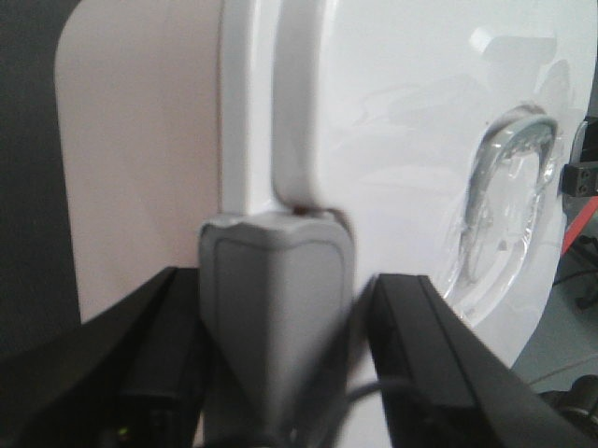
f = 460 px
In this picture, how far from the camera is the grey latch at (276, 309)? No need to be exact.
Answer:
0.09 m.
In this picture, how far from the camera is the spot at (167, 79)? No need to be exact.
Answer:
0.10 m.
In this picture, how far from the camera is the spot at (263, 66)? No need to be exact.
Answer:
0.09 m.
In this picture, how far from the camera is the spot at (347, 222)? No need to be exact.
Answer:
0.10 m.
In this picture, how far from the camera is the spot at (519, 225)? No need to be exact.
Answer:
0.21 m.
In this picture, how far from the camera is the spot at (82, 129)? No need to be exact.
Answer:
0.12 m.
